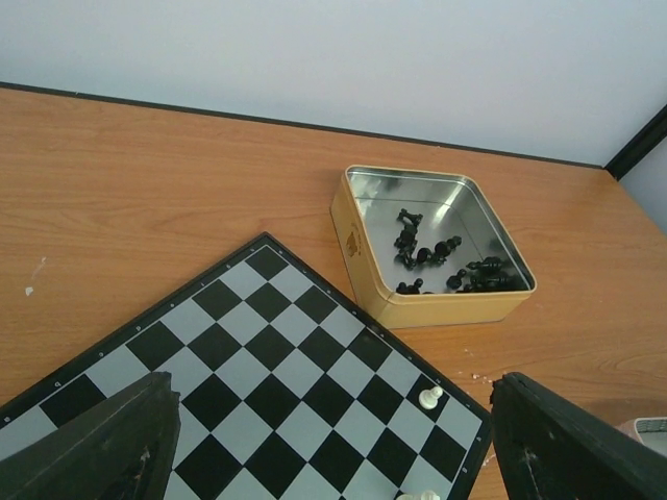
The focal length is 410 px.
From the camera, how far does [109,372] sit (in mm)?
292

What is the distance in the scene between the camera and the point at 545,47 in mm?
599

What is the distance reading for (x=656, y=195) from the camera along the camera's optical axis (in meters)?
0.763

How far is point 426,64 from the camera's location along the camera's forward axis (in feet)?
1.930

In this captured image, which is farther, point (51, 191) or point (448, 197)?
point (448, 197)

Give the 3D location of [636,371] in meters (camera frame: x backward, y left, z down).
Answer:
(-0.459, -0.349, 0.137)

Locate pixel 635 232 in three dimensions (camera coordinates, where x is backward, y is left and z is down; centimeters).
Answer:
(-65.8, -49.8, -3.0)

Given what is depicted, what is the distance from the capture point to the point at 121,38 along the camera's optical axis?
0.490 meters

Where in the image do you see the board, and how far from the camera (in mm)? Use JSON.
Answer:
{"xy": [261, 375], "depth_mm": 321}

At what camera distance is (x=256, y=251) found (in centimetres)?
40.1

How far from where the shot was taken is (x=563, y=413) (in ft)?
0.232

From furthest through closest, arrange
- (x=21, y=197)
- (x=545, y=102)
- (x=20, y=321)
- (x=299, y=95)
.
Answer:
(x=545, y=102), (x=299, y=95), (x=21, y=197), (x=20, y=321)

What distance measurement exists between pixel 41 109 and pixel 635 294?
0.792m

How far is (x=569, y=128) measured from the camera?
738mm

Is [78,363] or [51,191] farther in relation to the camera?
[51,191]

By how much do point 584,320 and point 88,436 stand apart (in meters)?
0.554

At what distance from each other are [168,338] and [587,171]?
77.9 cm

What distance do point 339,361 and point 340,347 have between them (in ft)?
0.046
